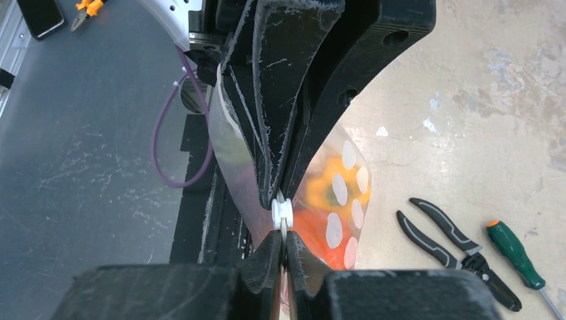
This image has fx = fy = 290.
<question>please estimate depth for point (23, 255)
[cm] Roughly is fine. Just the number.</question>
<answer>45</answer>
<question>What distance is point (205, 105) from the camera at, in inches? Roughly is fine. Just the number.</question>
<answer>19</answer>
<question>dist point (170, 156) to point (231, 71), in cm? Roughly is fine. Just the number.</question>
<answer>37</answer>
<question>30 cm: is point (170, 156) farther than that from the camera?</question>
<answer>yes</answer>
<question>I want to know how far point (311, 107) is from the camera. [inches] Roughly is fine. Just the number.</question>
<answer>5</answer>
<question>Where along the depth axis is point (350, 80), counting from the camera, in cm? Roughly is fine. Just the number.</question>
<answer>11</answer>
